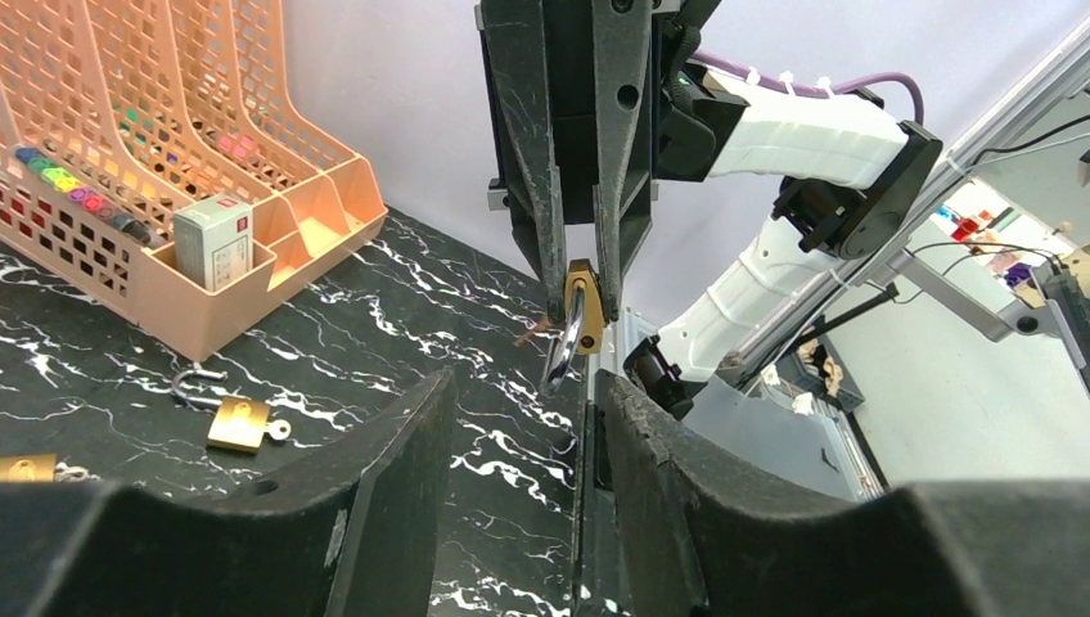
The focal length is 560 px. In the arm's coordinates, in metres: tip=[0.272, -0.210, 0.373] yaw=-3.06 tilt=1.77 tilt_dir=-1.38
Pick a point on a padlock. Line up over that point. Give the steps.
Padlock: at (239, 429)
Going straight down, the gripper lands: below the picture
Offset right in the picture ≈ -0.098 m
Offset up in the picture ≈ 0.200 m
Picture right, in the arm's axes = (cos(yaw), sin(yaw)) = (cos(-3.06), sin(-3.06)) = (-0.997, -0.082)
Picture up, in the arm's axes = (-sin(yaw), cos(yaw)) = (0.082, -0.997)
Move = offset right * picture right + offset up * picture up = -0.098 * (-0.997, -0.082) + 0.200 * (0.082, -0.997) = (0.114, -0.191) m
New position = tip + move = (0.272, -0.210) + (0.114, -0.191) = (0.386, -0.401) m
Distance to move = sqrt(0.114^2 + (-0.191)^2) = 0.222 m
Lined up before the move (within 0.02 m)? 0.222 >= 0.02, so no
